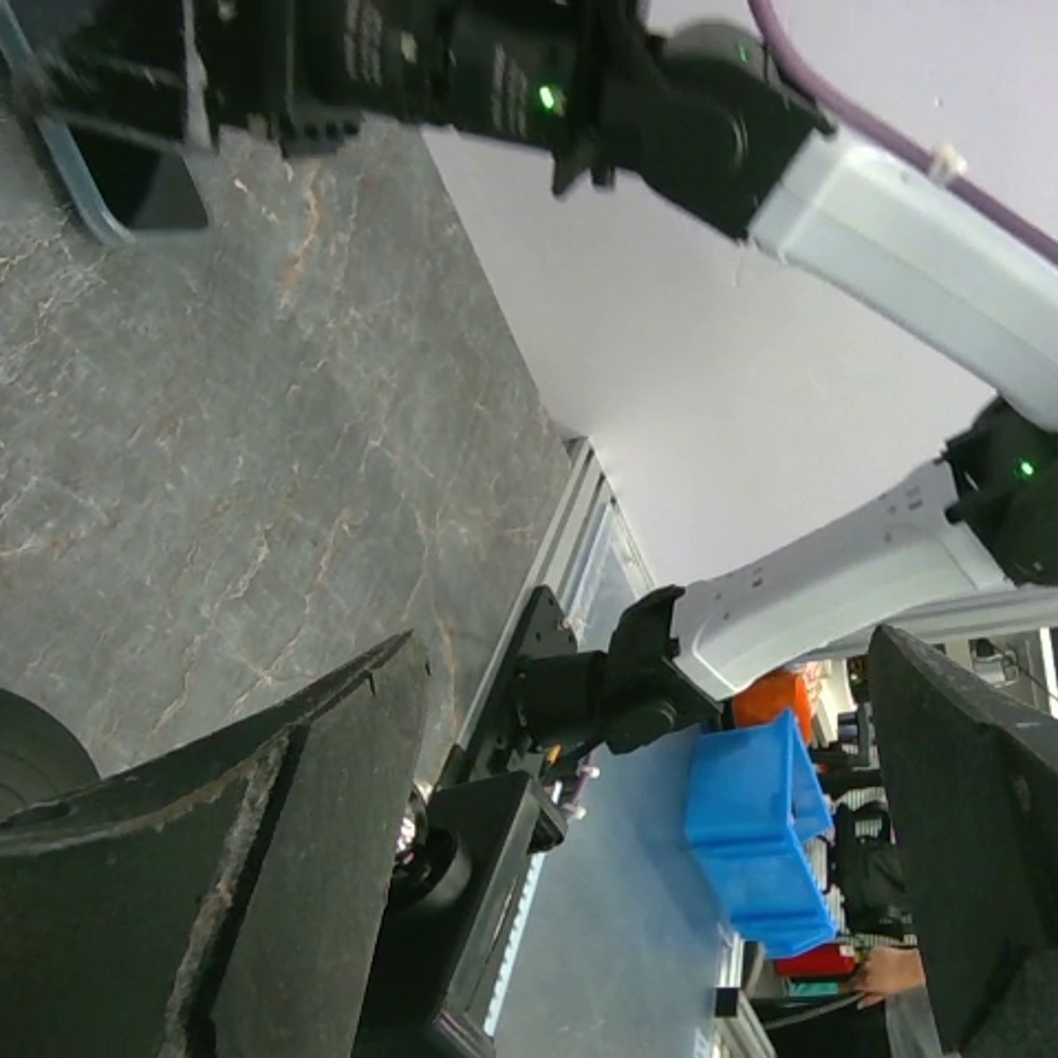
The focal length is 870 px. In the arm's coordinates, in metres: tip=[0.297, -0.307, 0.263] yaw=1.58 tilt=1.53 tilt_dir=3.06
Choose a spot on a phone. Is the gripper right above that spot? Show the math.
Phone: pixel (126, 186)
Going straight down, the gripper lands: left of the picture
Gap right in the picture ~ -0.014 m (measured parallel to the ground, though from here the point appears right of the landing spot)
Gap up in the picture ~ 0.255 m
Picture right, in the arm's axes = (cos(yaw), sin(yaw)) = (cos(1.58), sin(1.58)) = (-0.009, 1.000)
Picture up, in the arm's axes = (-sin(yaw), cos(yaw)) = (-1.000, -0.009)
Move = gap right * picture right + gap up * picture up = -0.014 * (-0.009, 1.000) + 0.255 * (-1.000, -0.009) = (-0.255, -0.016) m
Target = tip + move = (0.297, -0.307) + (-0.255, -0.016) = (0.042, -0.323) m
Length of the move = sqrt((-0.255)**2 + (-0.016)**2) = 0.256 m
Lined up (within 0.02 m)? 0.256 >= 0.02, so no
